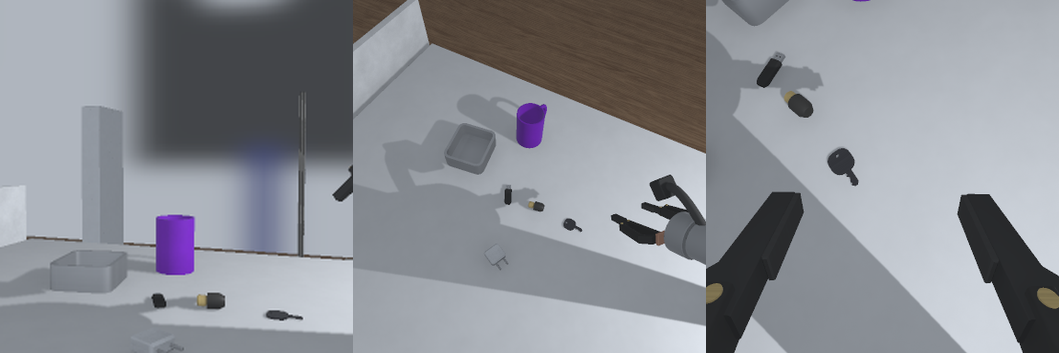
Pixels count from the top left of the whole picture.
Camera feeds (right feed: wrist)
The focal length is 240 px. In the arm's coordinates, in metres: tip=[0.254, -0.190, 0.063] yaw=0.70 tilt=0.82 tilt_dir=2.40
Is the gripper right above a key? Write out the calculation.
Key: pixel (843, 164)
Where the gripper would land, going straight down: (902, 223)
Gap right in the picture ≈ -0.063 m
Gap up in the picture ≈ 0.061 m
Picture right, in the arm's axes = (cos(yaw), sin(yaw)) = (cos(0.70), sin(0.70)) = (0.765, 0.644)
Picture up, in the arm's axes = (-sin(yaw), cos(yaw)) = (-0.644, 0.765)
Move = gap right · picture right + gap up · picture up = -0.063 · (0.765, 0.644) + 0.061 · (-0.644, 0.765) = (-0.087, 0.006) m
Goal = tip + move = (0.254, -0.190) + (-0.087, 0.006) = (0.167, -0.184) m
Distance to move = √((-0.087)² + 0.006²) = 0.087 m
Lined up (within 0.02 m)? 0.087 ≥ 0.02, so no
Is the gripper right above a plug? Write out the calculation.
Plug: pixel (799, 104)
Where the gripper would land, going straight down: (902, 223)
Gap right in the picture ≈ -0.113 m
Gap up in the picture ≈ 0.129 m
Picture right, in the arm's axes = (cos(yaw), sin(yaw)) = (cos(0.70), sin(0.70)) = (0.765, 0.644)
Picture up, in the arm's axes = (-sin(yaw), cos(yaw)) = (-0.644, 0.765)
Move = gap right · picture right + gap up · picture up = -0.113 · (0.765, 0.644) + 0.129 · (-0.644, 0.765) = (-0.170, 0.026) m
Goal = tip + move = (0.254, -0.190) + (-0.170, 0.026) = (0.084, -0.164) m
Distance to move = √((-0.170)² + 0.026²) = 0.172 m
Lined up (within 0.02 m)? 0.172 ≥ 0.02, so no
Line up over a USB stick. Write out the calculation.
USB stick: pixel (770, 70)
Where the gripper would land, going straight down: (902, 223)
Gap right in the picture ≈ -0.166 m
Gap up in the picture ≈ 0.191 m
Picture right, in the arm's axes = (cos(yaw), sin(yaw)) = (cos(0.70), sin(0.70)) = (0.765, 0.644)
Picture up, in the arm's axes = (-sin(yaw), cos(yaw)) = (-0.644, 0.765)
Move = gap right · picture right + gap up · picture up = -0.166 · (0.765, 0.644) + 0.191 · (-0.644, 0.765) = (-0.250, 0.039) m
Goal = tip + move = (0.254, -0.190) + (-0.250, 0.039) = (0.004, -0.151) m
Distance to move = √((-0.250)² + 0.039²) = 0.253 m
Lined up to begin with (within 0.02 m)? 0.253 ≥ 0.02, so no
